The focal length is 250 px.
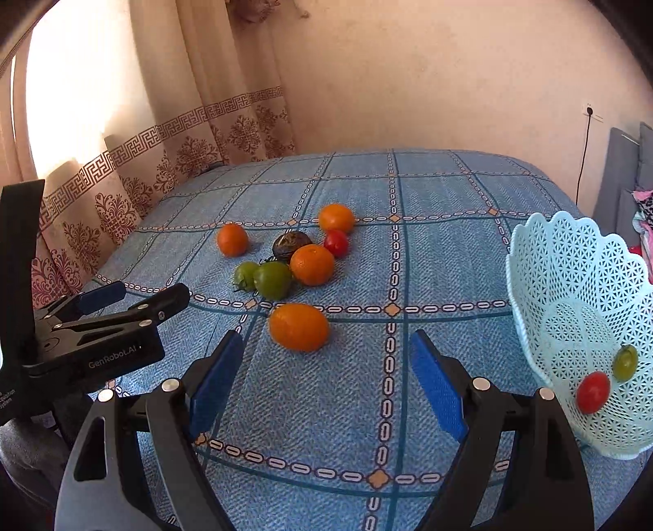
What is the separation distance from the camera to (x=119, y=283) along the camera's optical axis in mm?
181

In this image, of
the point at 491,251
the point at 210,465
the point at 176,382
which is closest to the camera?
the point at 176,382

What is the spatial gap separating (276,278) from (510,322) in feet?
0.66

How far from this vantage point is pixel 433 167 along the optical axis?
37.7 cm

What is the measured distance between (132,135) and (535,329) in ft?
2.46

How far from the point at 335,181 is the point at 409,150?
0.21 m

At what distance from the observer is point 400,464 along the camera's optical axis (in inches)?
4.36

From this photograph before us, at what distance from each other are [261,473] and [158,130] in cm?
68.0

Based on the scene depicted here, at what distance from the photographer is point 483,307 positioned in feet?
0.58

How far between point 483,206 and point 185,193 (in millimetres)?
548

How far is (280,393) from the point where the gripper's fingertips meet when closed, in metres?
0.07

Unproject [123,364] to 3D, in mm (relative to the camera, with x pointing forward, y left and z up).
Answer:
(82, 93, -45)

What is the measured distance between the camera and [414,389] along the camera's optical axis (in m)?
0.15

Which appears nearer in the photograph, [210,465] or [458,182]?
[210,465]

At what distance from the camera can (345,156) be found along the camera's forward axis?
0.47m

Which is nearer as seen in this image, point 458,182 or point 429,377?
point 429,377

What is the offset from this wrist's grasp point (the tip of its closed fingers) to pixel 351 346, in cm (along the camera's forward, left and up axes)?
(5.1, -2.0, -2.2)

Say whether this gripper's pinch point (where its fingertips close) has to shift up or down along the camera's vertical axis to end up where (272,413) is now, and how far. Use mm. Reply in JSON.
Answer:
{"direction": "down", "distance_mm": 64}

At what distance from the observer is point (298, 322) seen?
0.17 meters

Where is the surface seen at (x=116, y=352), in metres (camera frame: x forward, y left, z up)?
(0.080, 0.094, -0.038)

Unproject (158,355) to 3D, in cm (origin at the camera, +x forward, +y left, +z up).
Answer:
(9.6, 7.9, -4.2)

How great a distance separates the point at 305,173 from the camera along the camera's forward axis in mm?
426

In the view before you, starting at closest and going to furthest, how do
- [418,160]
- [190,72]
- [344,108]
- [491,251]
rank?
1. [491,251]
2. [418,160]
3. [190,72]
4. [344,108]

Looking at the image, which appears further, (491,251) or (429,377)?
(491,251)

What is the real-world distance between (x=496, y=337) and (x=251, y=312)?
0.677 ft

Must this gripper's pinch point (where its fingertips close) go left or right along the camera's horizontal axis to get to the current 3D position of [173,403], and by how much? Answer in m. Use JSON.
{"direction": "left", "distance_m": 0.049}

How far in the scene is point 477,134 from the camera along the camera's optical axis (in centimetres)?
83.2
